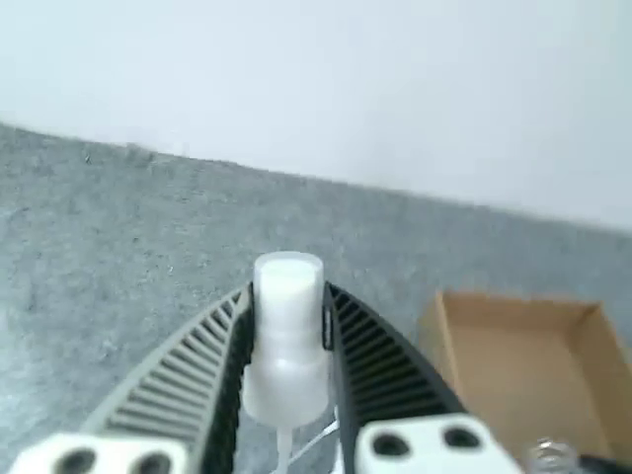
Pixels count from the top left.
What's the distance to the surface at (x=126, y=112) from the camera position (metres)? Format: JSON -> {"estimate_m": 0.437}
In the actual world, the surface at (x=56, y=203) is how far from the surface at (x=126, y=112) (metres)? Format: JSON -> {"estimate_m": 0.114}
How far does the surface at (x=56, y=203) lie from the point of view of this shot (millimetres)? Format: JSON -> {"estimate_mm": 441}
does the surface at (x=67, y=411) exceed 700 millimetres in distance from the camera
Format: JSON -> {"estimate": false}
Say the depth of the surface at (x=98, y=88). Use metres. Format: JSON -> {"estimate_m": 0.419}
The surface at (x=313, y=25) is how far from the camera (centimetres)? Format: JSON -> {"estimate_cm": 37.1}
